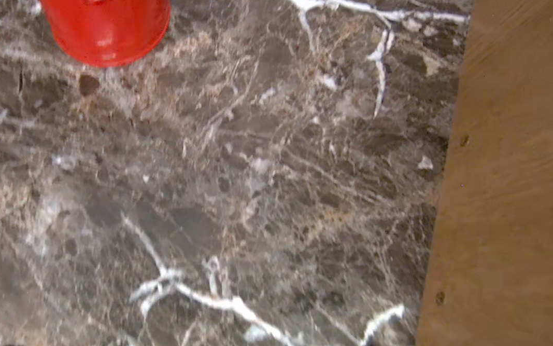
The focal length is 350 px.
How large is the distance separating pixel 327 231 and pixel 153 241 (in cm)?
11.1

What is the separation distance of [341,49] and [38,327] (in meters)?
0.27

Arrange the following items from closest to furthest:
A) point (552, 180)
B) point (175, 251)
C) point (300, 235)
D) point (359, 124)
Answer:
point (552, 180) < point (175, 251) < point (300, 235) < point (359, 124)

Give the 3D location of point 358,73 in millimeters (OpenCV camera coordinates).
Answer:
(56, -69, 280)

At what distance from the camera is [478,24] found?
0.994ft

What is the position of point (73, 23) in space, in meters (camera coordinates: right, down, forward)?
(-0.127, -0.088, 0.193)

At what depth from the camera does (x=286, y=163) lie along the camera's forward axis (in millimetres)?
245

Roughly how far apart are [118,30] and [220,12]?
0.09 meters

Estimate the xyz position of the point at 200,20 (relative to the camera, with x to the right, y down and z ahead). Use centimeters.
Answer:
(-6.0, -11.1, 26.3)

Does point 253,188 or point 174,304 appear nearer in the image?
point 174,304

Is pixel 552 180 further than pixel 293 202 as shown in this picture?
No

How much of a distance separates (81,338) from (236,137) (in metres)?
0.15

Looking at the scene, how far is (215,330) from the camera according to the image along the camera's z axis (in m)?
0.20

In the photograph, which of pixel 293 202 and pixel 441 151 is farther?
pixel 441 151

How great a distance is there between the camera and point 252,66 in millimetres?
262

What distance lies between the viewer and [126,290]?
0.20 m

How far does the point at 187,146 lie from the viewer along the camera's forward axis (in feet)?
0.76

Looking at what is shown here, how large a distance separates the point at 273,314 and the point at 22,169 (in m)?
0.18

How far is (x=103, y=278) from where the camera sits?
0.19 m

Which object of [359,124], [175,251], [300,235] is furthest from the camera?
[359,124]

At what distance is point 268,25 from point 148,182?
14.8 centimetres

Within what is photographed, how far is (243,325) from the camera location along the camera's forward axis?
8.21 inches

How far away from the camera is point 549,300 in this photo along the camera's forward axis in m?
0.17
